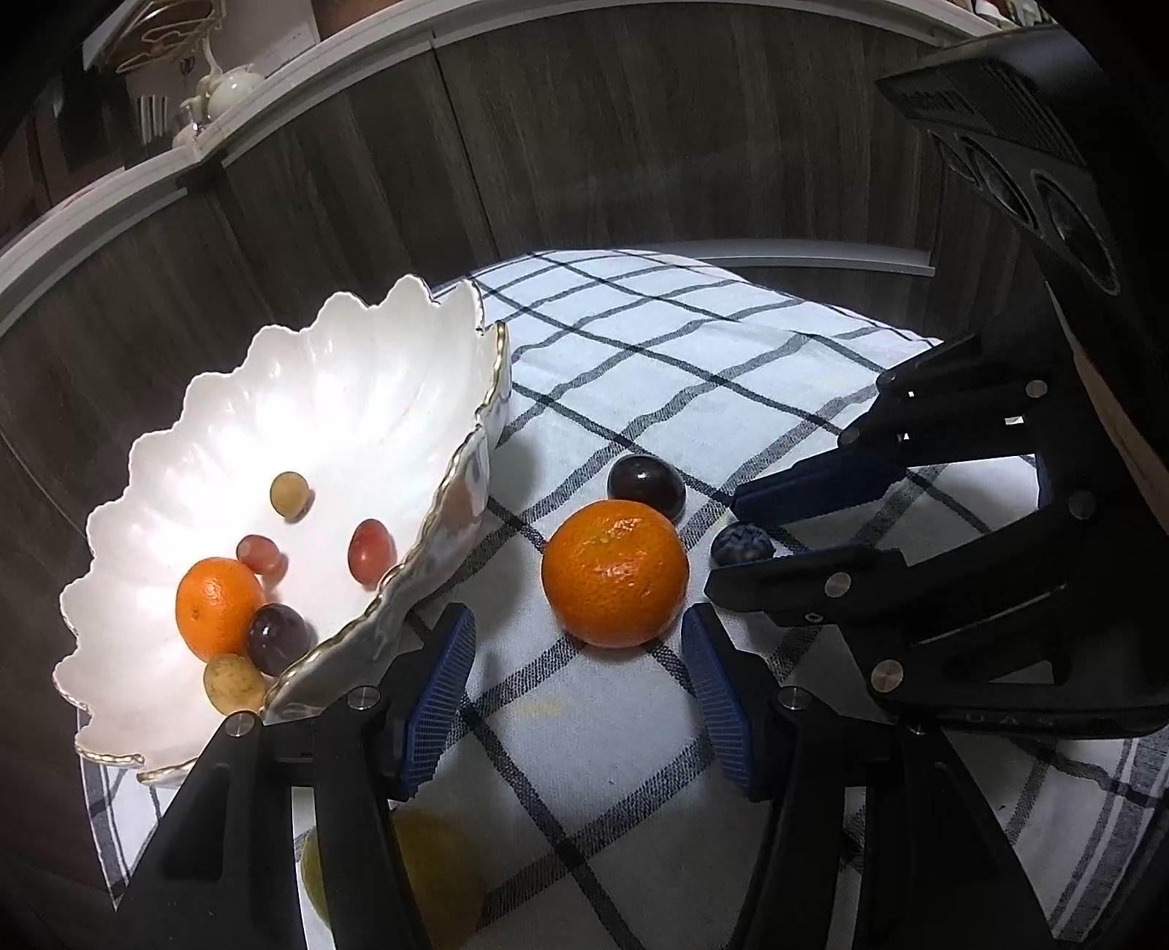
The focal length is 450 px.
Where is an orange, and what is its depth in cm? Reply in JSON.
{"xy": [614, 572], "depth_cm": 11.8}
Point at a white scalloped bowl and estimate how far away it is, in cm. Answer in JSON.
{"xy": [383, 403], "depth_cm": 24.1}
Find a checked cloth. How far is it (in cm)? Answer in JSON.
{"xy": [590, 796], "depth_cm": 10.6}
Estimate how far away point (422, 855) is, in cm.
7.4
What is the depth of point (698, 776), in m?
0.104
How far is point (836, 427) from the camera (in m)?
0.169
